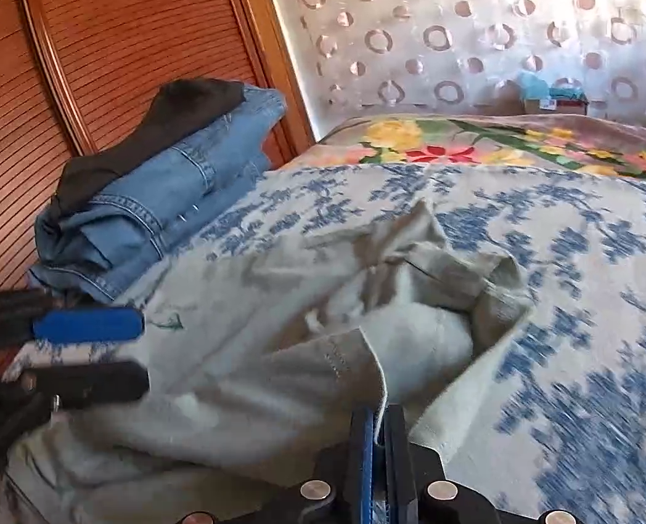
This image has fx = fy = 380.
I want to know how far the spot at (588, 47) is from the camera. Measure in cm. 127.3 cm
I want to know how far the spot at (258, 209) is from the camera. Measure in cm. 38.7 cm
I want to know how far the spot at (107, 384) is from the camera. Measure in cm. 12.9 cm
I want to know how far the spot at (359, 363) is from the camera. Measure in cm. 14.4 cm
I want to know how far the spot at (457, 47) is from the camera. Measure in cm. 162.9 cm
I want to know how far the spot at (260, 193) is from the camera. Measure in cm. 42.2 cm
